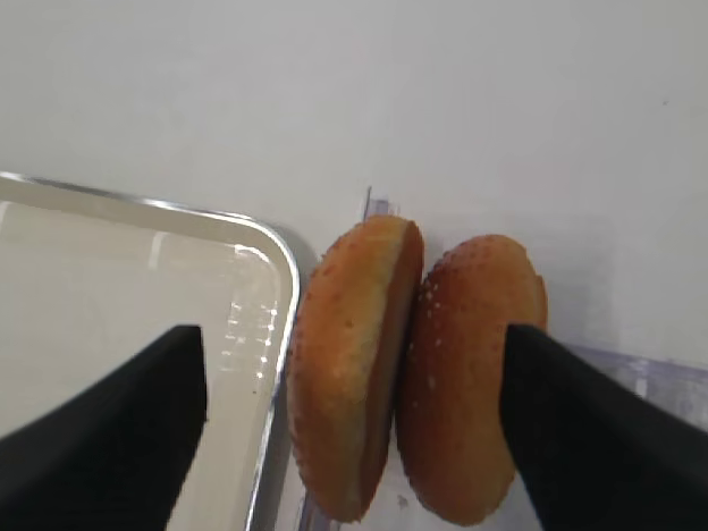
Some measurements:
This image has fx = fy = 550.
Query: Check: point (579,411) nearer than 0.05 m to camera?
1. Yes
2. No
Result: 2
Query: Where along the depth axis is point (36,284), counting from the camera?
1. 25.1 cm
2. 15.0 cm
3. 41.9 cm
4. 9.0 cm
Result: 1
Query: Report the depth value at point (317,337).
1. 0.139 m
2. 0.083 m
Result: 1
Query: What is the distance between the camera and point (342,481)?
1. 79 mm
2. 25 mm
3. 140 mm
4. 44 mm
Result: 3
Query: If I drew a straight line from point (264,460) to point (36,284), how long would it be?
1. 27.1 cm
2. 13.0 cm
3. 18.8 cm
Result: 2
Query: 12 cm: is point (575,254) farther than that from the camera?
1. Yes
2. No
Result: 1
